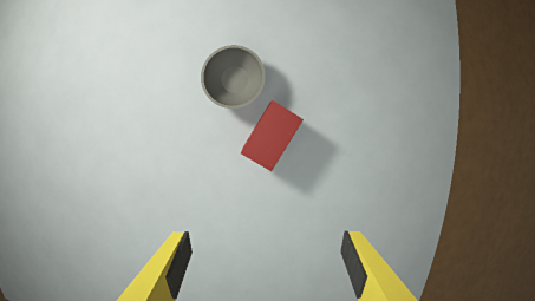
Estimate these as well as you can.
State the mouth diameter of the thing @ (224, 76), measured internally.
around 3.0 inches
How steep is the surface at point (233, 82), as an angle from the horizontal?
around 0 deg
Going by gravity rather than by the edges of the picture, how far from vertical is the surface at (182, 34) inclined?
around 90 deg
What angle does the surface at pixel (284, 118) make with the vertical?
around 90 deg
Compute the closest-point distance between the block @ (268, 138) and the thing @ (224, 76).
around 0.7 inches
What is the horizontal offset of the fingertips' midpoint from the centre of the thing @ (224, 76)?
around 4.8 inches
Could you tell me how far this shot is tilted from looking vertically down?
around 9 deg
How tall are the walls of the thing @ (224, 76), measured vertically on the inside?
around 1.3 inches
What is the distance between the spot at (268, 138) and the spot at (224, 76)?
around 4.6 inches
